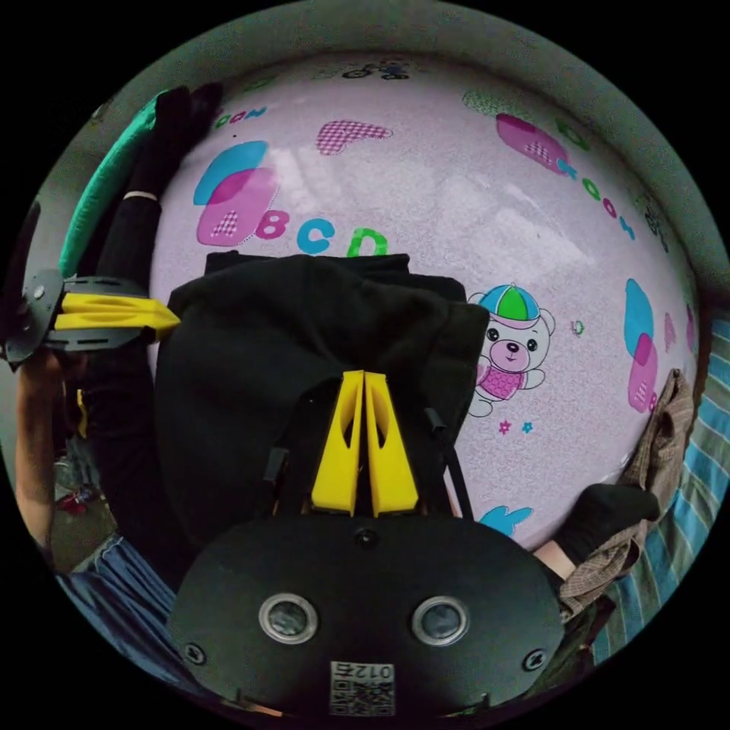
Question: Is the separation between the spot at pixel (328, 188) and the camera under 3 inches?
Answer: No.

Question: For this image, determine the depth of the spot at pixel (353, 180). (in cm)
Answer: 17.5

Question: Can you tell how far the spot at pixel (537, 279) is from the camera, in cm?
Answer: 16.7

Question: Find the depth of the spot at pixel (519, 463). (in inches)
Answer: 7.7

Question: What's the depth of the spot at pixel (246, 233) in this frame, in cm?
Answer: 19.5

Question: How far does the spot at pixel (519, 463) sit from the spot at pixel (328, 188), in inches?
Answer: 14.8

